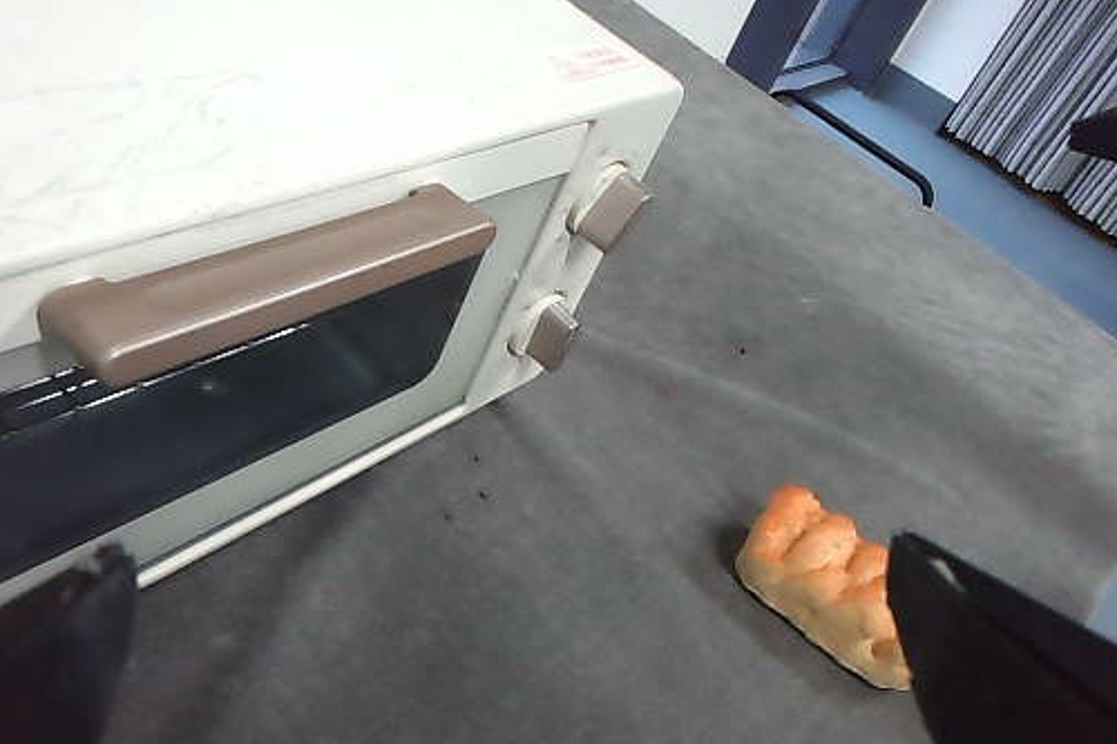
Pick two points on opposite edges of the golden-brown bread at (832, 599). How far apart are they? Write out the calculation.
Physical span: about 5.7 cm
Edge pixels: (804, 635), (879, 543)
Span in pixels = sqrt((879 - 804)^2 + (635 - 543)^2) = 119 px
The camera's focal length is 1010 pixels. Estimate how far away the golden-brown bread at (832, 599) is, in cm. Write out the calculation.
Depth = focal length * physical span / span in pixels = 1010 * 5.7 / 119 = 48.4 cm
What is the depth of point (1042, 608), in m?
0.098
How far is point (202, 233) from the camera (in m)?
0.260
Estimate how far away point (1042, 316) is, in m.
0.859
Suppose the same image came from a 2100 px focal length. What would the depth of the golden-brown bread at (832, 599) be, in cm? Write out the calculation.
Depth = focal length * physical span / span in pixels = 2100 * 5.7 / 119 = 100.6 cm
